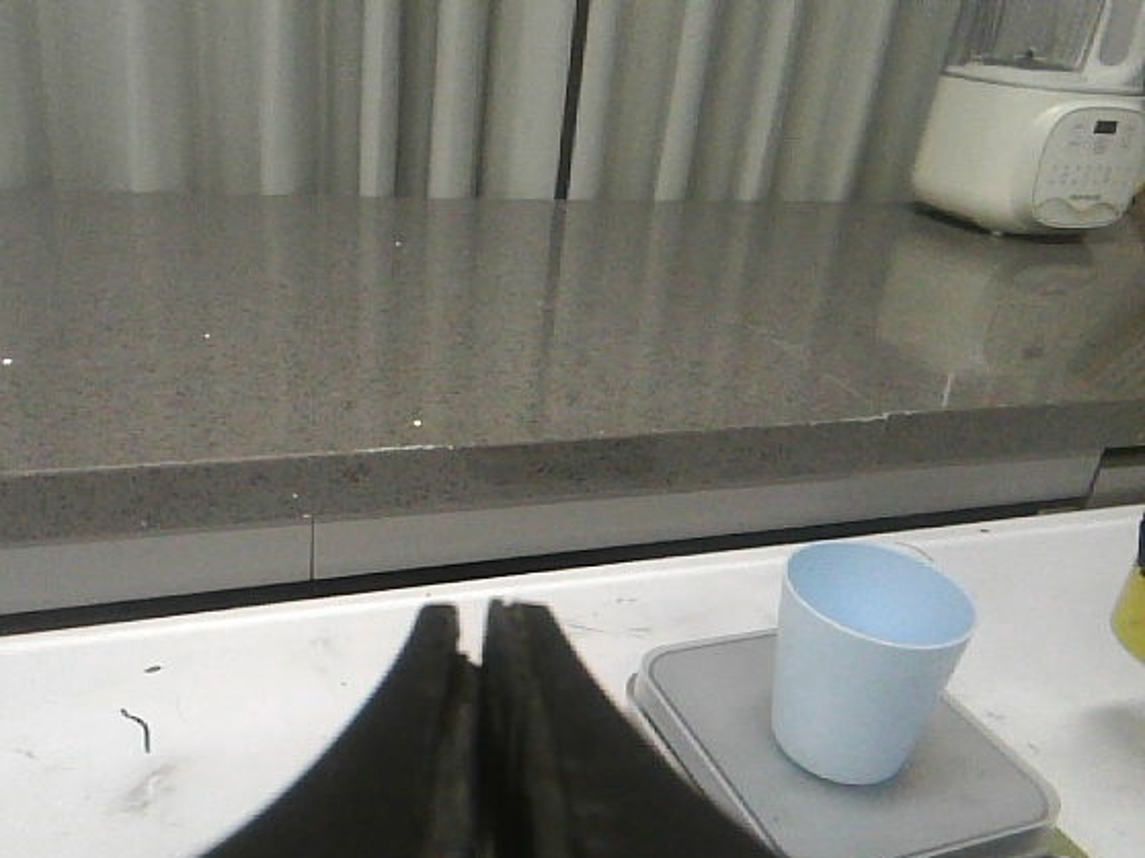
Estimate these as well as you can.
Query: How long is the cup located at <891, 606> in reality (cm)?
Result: A ruler laid along the cup located at <891, 606> would read about 10 cm.
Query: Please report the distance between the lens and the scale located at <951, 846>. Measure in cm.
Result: The distance from the camera to the scale located at <951, 846> comes out to 40 cm.
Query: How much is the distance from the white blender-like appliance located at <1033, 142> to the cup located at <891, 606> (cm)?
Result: In the real scene, the white blender-like appliance located at <1033, 142> and the cup located at <891, 606> are separated by 91 cm, point to point.
